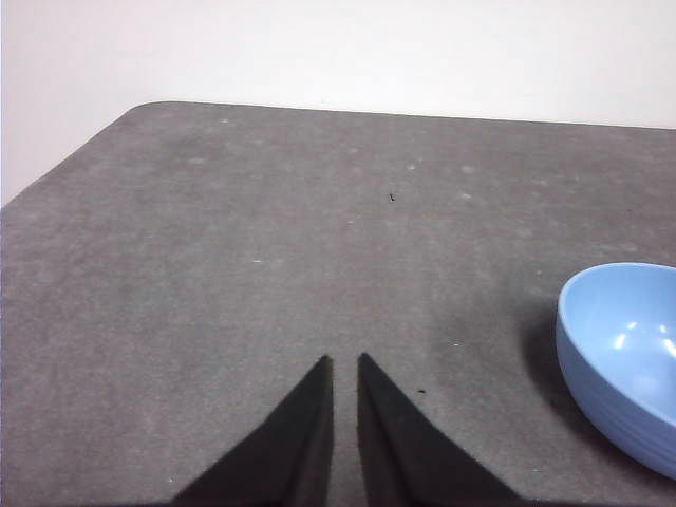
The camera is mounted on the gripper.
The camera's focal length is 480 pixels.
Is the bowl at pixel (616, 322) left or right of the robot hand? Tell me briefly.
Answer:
I'd say right.
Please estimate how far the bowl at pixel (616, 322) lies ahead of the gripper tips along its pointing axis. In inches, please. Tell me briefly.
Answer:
About 6.1 inches, forward only.
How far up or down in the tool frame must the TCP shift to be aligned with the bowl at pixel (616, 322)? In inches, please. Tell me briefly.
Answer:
Go 2.8 inches down.
